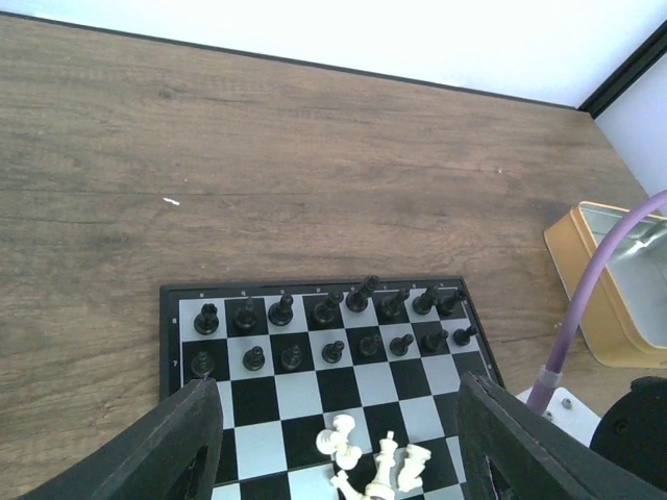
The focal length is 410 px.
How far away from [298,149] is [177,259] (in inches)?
7.53

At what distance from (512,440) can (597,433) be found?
11.5 centimetres

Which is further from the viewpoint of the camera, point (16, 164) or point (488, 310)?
point (488, 310)

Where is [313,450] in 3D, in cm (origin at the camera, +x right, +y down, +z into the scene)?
(-1.7, 13.6, 28.0)

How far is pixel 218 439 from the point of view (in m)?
0.088

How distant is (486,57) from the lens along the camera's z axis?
2.129ft

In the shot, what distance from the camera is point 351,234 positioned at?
41.7 cm

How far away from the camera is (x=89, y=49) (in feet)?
1.431

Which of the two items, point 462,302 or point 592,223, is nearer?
point 462,302

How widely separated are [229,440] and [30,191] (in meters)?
0.259

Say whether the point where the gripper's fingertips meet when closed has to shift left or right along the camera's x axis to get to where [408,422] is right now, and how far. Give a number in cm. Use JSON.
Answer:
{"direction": "right", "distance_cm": 5.4}

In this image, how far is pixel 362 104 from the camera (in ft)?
1.779

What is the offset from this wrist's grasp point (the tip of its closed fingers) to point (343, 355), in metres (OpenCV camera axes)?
(0.004, 0.047, 0.230)

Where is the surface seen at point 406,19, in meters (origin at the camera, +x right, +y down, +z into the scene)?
(0.096, -0.323, 0.558)

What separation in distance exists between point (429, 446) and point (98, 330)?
0.260 metres

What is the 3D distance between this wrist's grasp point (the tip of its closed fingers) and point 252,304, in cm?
20.7

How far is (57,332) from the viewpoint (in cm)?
28.3

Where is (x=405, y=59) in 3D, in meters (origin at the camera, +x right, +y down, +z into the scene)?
(0.104, -0.295, 0.617)

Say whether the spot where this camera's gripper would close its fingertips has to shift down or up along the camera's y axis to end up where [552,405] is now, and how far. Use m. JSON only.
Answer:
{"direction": "down", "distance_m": 0.053}

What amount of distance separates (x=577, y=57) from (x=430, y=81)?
0.876 ft

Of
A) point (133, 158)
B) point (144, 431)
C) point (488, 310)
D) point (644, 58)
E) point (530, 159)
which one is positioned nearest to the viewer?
point (144, 431)

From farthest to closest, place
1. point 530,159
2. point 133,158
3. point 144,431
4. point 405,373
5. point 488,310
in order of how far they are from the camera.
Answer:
point 530,159 → point 488,310 → point 133,158 → point 405,373 → point 144,431

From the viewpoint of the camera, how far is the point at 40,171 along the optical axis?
13.51 inches

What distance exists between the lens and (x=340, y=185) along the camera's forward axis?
44.9 cm

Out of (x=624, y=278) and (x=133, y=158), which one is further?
(x=624, y=278)

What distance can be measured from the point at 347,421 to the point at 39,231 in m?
0.277

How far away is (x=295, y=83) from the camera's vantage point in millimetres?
519
